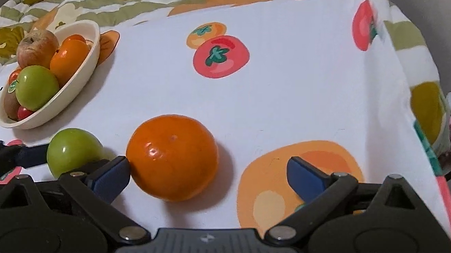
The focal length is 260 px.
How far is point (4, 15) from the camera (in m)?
1.050
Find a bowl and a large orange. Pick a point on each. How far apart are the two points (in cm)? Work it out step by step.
Bowl: pixel (85, 28), depth ≈ 34.0 cm
Large orange: pixel (170, 153), depth ≈ 14.3 cm
Gap in the image plane ≈ 20.9 cm
Depth gap = 34.0 − 14.3 = 19.7 cm
Distance = √(gap in the image plane² + depth gap²) = √(20.9² + 19.7²) = 28.7 cm
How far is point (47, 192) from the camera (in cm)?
7.5
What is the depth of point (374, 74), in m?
0.158
